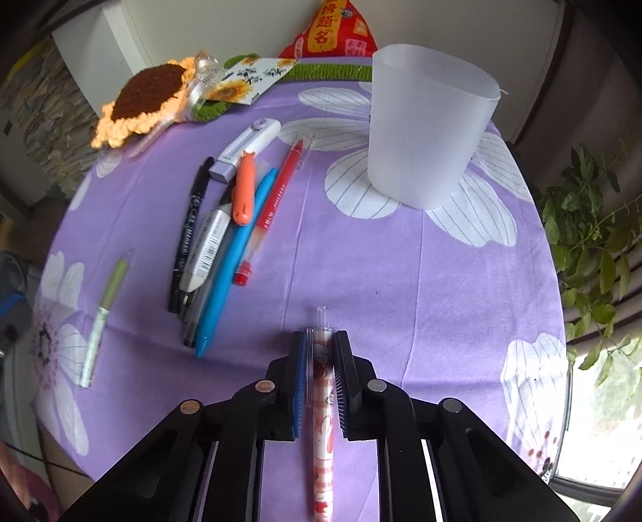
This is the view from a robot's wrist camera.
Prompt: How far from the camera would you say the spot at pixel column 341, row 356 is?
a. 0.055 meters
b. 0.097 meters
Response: b.

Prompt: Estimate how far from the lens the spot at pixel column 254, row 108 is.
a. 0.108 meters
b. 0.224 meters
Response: b.

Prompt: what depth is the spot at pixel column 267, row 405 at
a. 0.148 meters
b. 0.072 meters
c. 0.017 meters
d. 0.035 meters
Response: b.

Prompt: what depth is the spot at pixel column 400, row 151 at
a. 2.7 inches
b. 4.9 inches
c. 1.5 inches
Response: b.

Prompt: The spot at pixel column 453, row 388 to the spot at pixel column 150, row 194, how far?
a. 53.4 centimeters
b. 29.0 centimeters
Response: b.

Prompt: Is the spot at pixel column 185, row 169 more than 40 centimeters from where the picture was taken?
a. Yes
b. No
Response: b.

